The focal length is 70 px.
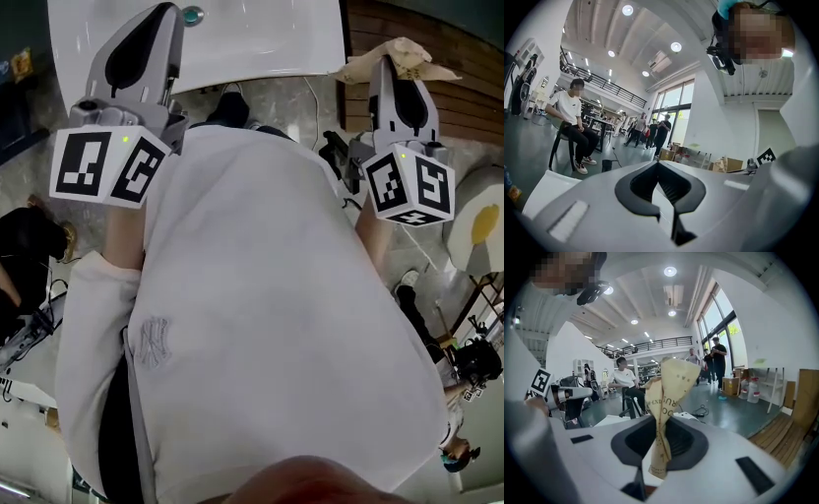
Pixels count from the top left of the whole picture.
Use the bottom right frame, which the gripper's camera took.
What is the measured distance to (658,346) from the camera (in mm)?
6476

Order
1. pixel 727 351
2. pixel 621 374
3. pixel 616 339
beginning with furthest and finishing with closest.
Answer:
pixel 616 339
pixel 727 351
pixel 621 374

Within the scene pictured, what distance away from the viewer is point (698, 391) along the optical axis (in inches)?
96.94

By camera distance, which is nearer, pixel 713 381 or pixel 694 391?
pixel 694 391

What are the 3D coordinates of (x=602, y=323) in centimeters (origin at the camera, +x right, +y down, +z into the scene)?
(-569.8, -513.7, 479.8)

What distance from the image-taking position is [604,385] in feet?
11.618

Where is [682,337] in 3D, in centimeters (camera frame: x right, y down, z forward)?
(176.8, -368.1, 612.5)

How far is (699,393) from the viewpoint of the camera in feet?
7.459

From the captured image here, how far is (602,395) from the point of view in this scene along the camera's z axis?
124.50 inches

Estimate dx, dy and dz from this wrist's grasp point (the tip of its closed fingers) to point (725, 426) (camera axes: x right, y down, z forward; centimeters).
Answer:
(86.4, 61.7, 62.9)

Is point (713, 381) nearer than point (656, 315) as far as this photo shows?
Yes

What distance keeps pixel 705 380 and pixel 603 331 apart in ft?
34.207

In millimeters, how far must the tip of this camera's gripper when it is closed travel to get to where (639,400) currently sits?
1252

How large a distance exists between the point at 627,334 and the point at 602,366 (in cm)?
440.8

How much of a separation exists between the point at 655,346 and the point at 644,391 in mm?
6062

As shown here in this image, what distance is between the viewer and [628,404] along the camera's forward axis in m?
0.441

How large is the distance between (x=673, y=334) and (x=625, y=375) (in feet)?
21.012

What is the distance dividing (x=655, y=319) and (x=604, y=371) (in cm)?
621.9

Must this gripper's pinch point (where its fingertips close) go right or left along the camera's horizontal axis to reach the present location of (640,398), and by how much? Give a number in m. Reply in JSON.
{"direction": "left", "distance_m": 0.398}

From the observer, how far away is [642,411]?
1.365m

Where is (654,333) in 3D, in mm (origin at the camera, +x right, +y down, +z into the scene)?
(-866, -4229, 6397)

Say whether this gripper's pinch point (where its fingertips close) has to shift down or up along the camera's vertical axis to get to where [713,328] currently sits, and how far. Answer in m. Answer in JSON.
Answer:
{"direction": "up", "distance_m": 2.849}

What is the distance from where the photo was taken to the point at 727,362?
2737 mm

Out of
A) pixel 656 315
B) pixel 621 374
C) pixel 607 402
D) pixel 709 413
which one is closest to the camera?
pixel 709 413

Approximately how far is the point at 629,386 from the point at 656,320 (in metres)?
7.150

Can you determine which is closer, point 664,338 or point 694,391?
point 694,391

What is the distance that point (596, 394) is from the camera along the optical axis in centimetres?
253.7
